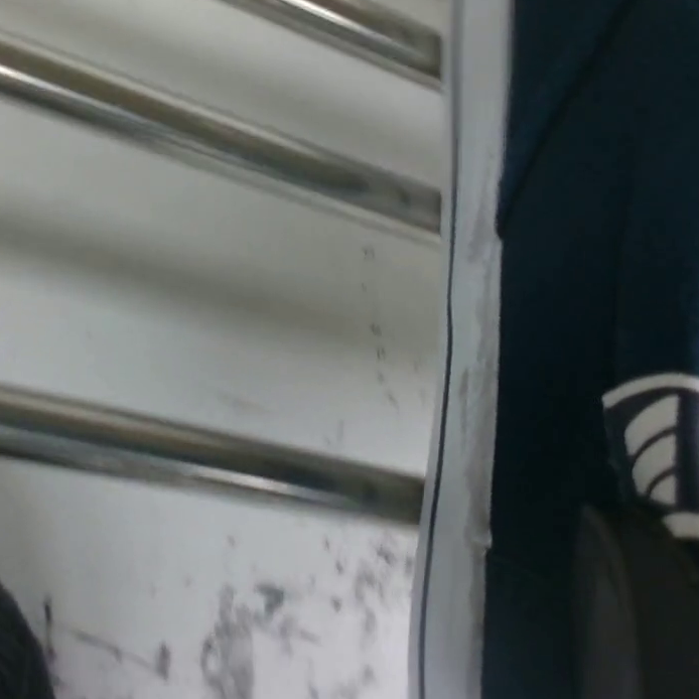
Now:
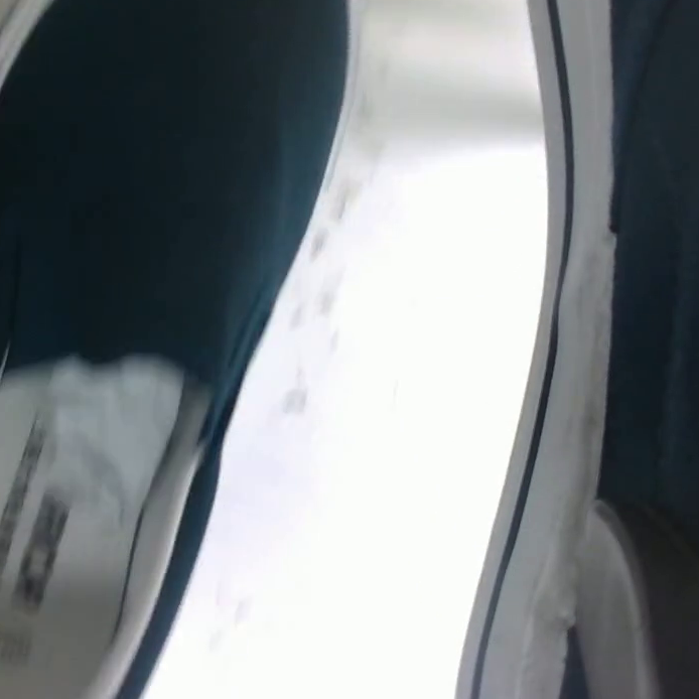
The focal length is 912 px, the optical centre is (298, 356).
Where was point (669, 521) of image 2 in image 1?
on the gripper
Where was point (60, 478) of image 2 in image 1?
out of view
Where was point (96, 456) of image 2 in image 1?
out of view
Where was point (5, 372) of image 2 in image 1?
out of view
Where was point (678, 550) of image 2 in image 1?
on the gripper
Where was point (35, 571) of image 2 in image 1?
out of view
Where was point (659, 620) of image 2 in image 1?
on the gripper
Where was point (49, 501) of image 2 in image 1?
out of view
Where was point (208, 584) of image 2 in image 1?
out of view
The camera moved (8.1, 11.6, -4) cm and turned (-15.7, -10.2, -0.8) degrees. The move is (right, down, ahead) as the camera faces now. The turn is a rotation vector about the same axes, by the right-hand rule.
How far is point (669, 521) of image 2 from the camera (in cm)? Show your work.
Match in image 1: it moves with the camera, so can't triangulate
Depth: about 10.0 cm
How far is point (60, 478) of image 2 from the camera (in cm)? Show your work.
Match in image 1: out of view, so can't triangulate
Depth: about 25.1 cm
